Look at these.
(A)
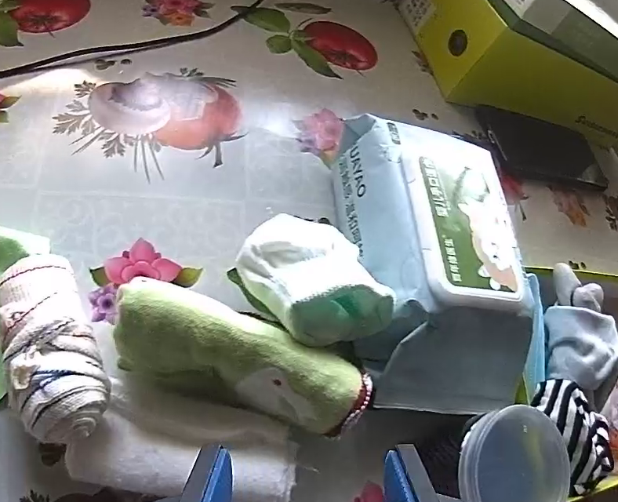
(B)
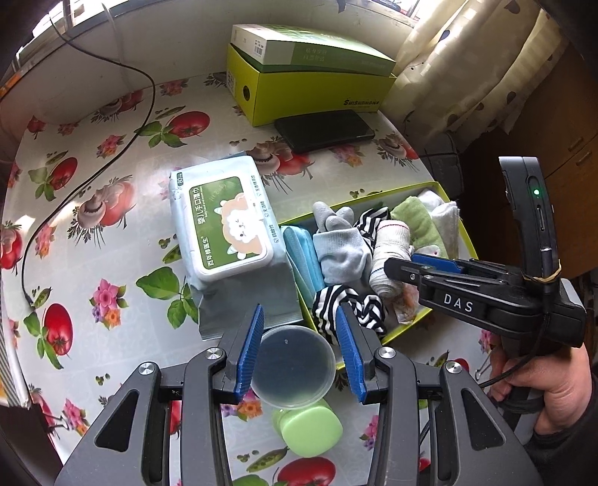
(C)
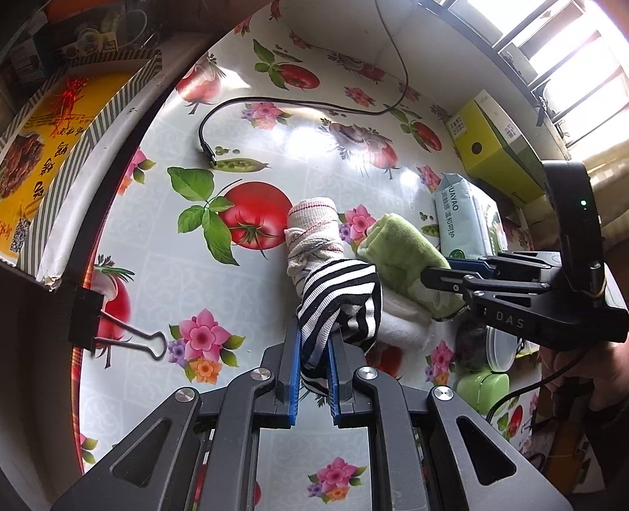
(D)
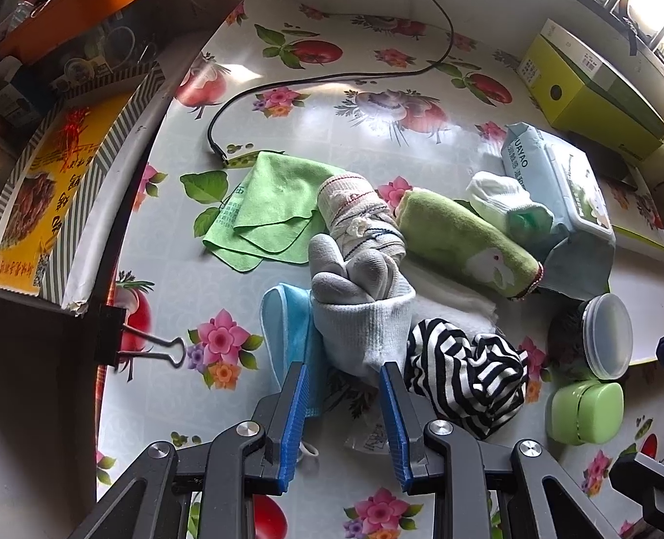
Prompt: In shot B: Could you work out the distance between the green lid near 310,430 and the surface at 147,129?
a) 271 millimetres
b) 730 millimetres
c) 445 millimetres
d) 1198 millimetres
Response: c)

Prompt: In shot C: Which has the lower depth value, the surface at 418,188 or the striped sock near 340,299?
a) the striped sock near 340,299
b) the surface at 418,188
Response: a)

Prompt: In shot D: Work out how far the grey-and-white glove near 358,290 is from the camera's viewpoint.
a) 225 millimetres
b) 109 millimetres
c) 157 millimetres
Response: c)

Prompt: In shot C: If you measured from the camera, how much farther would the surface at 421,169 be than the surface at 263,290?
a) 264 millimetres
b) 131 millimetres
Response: b)

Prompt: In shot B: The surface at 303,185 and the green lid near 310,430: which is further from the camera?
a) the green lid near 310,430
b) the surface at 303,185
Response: b)

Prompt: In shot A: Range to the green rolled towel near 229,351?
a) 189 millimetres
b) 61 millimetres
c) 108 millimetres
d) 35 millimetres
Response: a)

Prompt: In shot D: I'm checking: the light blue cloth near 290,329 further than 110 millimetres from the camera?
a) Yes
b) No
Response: a)

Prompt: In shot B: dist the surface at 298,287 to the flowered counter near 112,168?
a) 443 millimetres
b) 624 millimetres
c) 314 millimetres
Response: c)

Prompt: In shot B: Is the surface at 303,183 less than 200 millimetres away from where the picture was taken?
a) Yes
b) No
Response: b)

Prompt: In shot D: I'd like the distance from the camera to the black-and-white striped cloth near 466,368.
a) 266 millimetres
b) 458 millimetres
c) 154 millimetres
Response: c)

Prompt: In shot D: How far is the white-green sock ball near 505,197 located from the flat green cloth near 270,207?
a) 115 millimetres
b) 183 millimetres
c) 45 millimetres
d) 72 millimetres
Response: b)

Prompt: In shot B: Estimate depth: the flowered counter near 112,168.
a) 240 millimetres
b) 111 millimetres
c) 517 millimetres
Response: a)

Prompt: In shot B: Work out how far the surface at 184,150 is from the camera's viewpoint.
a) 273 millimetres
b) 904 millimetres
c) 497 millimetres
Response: a)

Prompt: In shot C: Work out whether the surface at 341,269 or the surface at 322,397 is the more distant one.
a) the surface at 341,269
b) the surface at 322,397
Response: b)

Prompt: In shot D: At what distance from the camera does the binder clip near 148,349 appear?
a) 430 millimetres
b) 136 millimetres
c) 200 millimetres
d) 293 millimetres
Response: c)

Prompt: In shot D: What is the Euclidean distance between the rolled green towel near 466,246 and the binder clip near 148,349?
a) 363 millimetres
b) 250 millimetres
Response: b)

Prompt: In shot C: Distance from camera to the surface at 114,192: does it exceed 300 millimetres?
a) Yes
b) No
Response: b)

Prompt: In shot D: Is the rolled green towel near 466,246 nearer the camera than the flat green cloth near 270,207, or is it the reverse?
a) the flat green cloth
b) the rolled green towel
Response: b)

